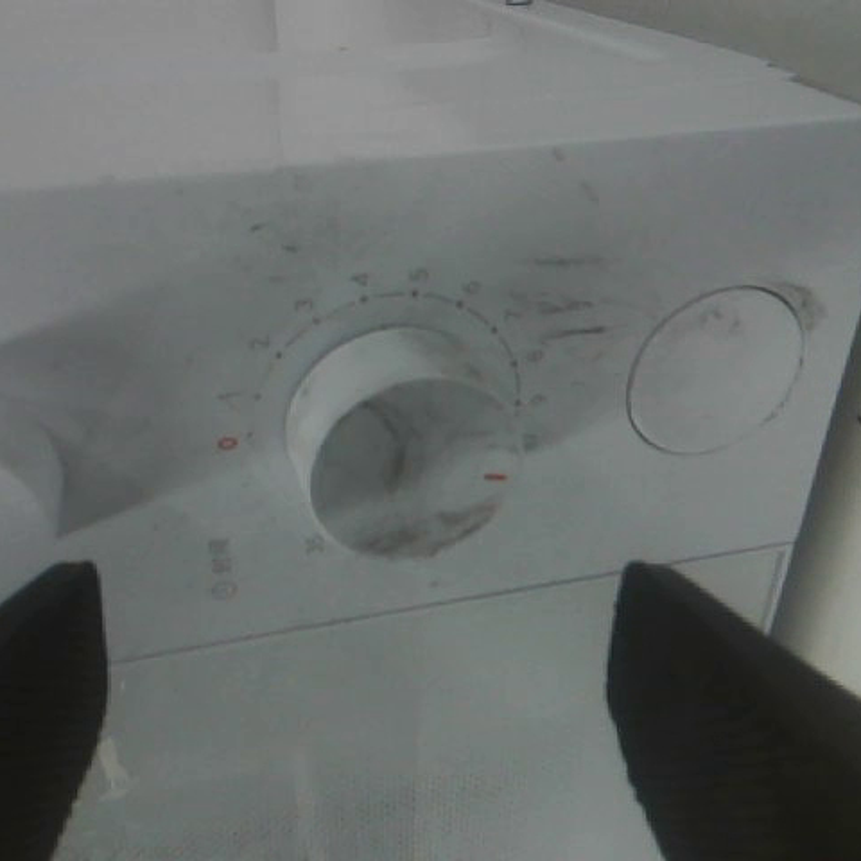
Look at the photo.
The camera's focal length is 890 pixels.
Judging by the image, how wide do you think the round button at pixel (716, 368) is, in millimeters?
Around 35 millimeters

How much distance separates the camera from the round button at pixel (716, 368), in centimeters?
Around 16.8 centimeters

